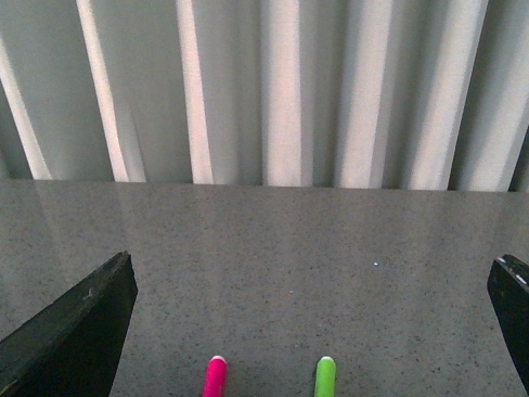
[request] Robot, how far forward along the gripper's axis is the green marker from your fingertips?
[reply] 5.9 inches
[request] From the gripper's perspective, how far above or below its aim is the green marker?
[reply] Down 10.6 inches
[request] sideways offset the green marker vs gripper
[reply] Right 1.6 inches
